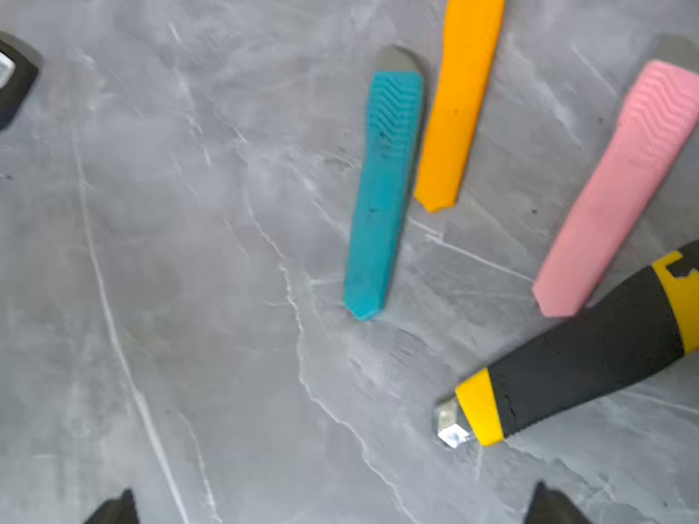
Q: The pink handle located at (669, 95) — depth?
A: Maybe 27.9 centimeters.
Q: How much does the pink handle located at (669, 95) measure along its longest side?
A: I'd guess 14.2 centimeters.
